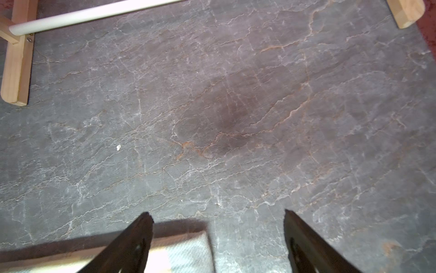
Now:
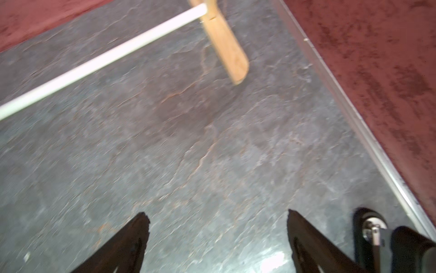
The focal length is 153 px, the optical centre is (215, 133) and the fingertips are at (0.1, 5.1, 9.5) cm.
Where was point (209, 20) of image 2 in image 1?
out of view
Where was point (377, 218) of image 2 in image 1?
out of view
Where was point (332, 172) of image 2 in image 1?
[434, 164]
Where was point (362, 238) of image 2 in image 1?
out of view
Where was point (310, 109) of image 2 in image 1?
[420, 95]
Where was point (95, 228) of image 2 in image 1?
[180, 143]
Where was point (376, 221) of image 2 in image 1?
out of view
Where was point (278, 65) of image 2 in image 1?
[391, 44]
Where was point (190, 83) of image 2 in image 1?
[294, 40]
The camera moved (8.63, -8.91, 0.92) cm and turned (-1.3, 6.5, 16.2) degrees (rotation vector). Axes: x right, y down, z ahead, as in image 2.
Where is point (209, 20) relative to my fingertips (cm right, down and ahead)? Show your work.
Match in image 1: out of view, so can't triangulate
Estimated depth ≈ 22.7 cm
Right of the camera ≈ -0.8 cm
Down from the camera ≈ -15.7 cm
From the fingertips = (right, down, depth) - fingertips = (-0.8, -15.7, 22.7) - (0.1, 5.1, 9.5) = (-0.9, -20.8, 13.2) cm
If I closed now, would that point be between the fingertips? no
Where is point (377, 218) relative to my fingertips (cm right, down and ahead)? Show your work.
Match in image 1: out of view, so can't triangulate
Estimated depth ≈ 18.5 cm
Right of the camera ≈ 19.6 cm
Down from the camera ≈ 9.6 cm
From the fingertips = (right, down, depth) - fingertips = (19.6, 9.6, 18.5) - (0.1, 5.1, 9.5) = (19.5, 4.5, 9.0) cm
If I closed now, would that point be between the fingertips? no
